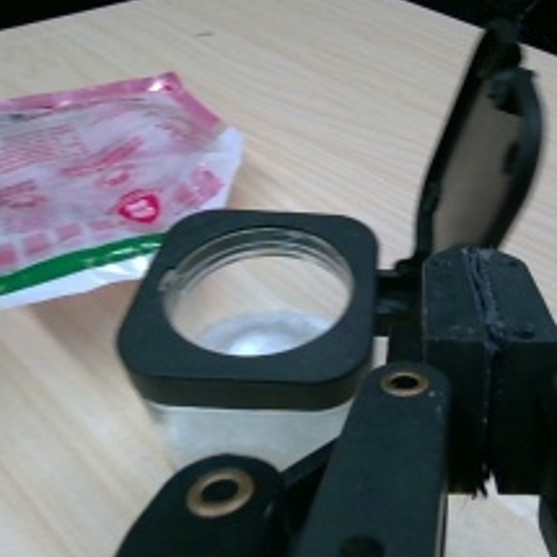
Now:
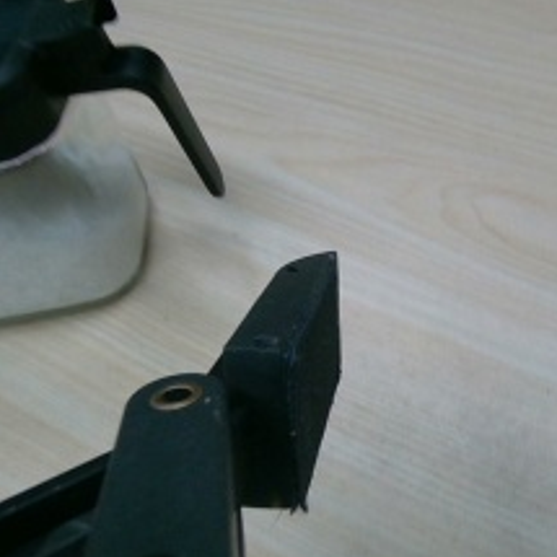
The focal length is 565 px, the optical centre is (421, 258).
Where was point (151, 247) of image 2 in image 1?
hidden
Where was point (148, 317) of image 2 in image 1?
hidden
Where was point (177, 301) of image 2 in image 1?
hidden
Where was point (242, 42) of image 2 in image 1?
hidden
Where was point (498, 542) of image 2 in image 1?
out of view
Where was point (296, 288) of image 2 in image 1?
on the gripper
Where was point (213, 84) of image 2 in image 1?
hidden
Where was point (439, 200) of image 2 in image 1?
out of view
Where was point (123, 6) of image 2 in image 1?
[333, 148]
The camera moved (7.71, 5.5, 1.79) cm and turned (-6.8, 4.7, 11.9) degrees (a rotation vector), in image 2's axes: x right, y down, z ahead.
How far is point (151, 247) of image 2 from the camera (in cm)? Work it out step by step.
Same point in image 1: hidden, so can't triangulate
Depth ≈ 21.8 cm
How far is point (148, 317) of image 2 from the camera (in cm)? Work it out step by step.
Same point in image 1: hidden, so can't triangulate
Depth ≈ 19.7 cm
